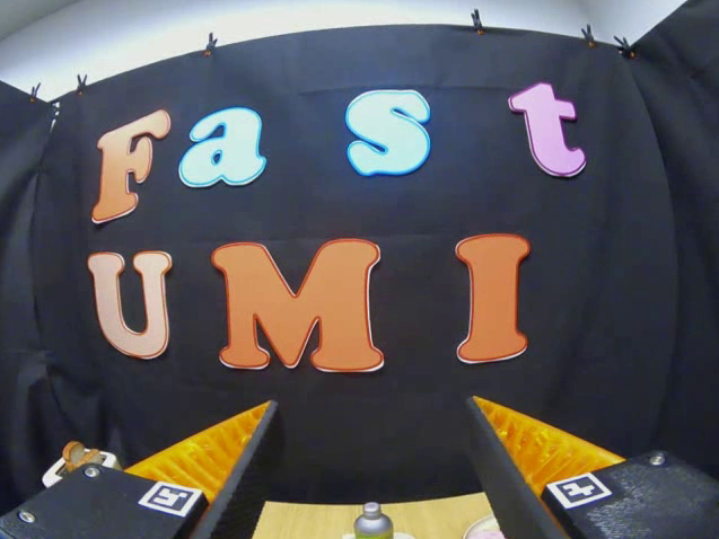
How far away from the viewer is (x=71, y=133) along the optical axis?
2.842ft

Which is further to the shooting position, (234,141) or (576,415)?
(234,141)

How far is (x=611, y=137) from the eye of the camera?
2.174ft

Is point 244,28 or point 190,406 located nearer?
point 190,406

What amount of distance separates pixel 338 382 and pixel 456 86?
0.771 meters

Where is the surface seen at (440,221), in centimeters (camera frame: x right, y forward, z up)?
(15.6, 69.2, 10.5)

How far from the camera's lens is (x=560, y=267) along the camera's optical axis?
662 millimetres

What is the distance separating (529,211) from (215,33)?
113.0 cm

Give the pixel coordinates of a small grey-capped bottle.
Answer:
[374,532]

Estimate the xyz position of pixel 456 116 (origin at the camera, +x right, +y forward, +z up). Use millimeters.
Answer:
(206, 707, 372)

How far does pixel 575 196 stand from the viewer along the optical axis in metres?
0.666

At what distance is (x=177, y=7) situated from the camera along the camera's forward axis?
0.941m

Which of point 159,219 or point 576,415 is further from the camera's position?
point 159,219

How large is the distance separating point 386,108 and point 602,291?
0.641 m

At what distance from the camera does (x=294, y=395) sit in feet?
2.313

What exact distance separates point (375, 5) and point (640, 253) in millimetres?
1083

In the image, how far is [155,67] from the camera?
2.799ft

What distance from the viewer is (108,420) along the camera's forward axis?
2.644ft
